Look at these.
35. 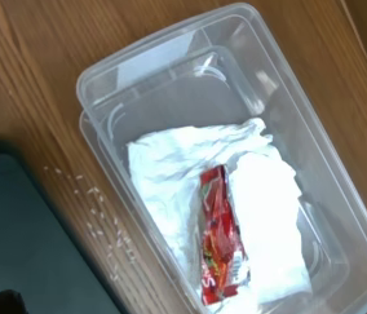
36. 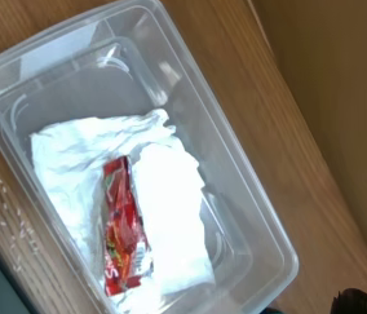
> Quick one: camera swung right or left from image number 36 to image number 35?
left
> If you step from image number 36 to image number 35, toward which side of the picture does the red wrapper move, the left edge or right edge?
right edge
